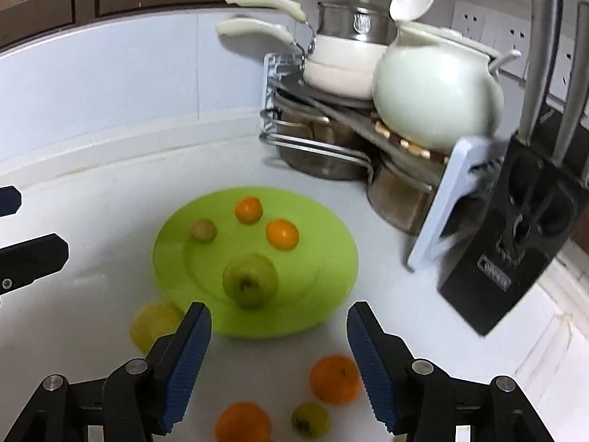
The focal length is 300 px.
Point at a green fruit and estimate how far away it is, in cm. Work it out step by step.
Position in the image: (249, 277)
Endpoints: (232, 261), (269, 298)
Size in the image = √((269 - 232)² + (298 - 261)²) = 52 px
Actual size ≈ 4.7 cm
Depth = focal length × actual size / size in the image = 300 × 4.7 / 52 = 27.1 cm
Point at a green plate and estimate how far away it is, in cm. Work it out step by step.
Position in the image: (317, 273)
Endpoints: (153, 262), (357, 262)
Size in the image = 357 - 153 = 204 px
Actual size ≈ 21.7 cm
Depth = focal length × actual size / size in the image = 300 × 21.7 / 204 = 31.9 cm
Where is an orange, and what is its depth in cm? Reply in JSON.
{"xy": [243, 428], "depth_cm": 16.7}
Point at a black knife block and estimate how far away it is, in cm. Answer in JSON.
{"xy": [489, 279], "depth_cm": 25.1}
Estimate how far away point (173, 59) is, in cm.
43.9
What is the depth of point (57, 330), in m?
0.232
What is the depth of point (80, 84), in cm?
38.4
